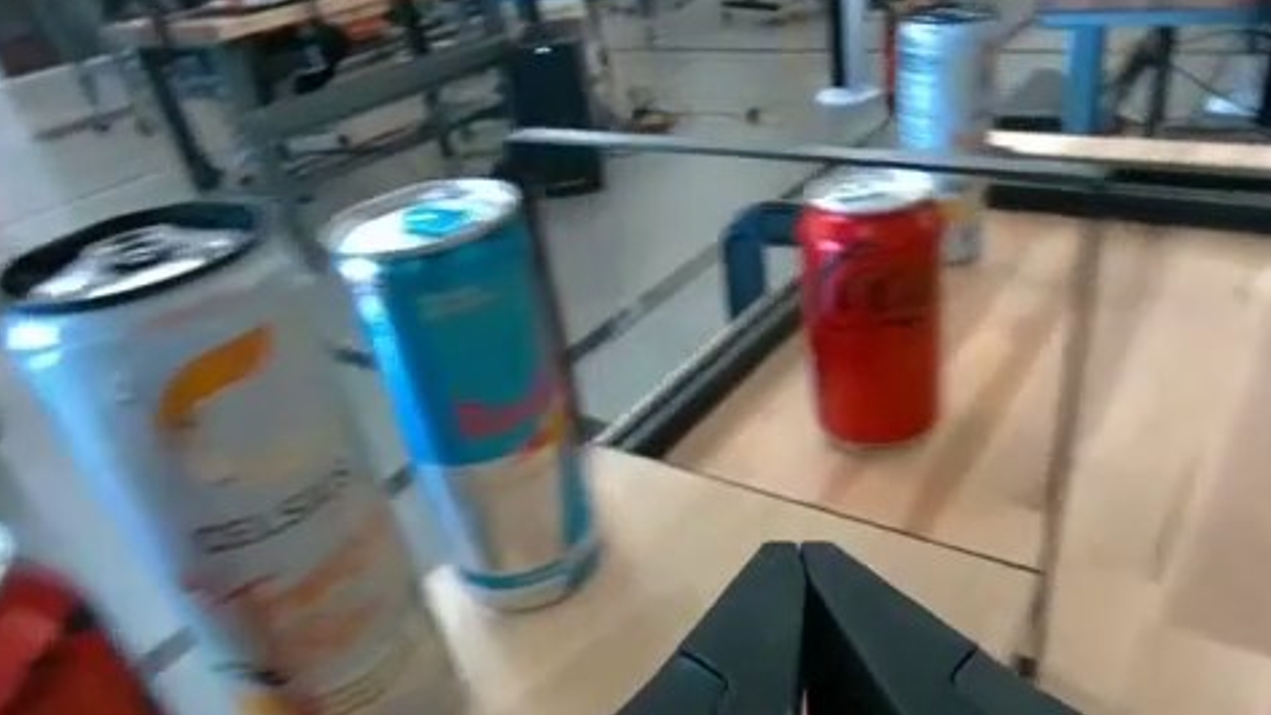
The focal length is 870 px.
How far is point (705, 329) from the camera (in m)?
2.47
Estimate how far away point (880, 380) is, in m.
0.41
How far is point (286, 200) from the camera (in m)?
3.23
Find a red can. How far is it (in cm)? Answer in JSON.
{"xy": [869, 232], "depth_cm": 36.8}
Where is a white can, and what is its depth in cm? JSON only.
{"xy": [159, 334], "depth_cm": 16.7}
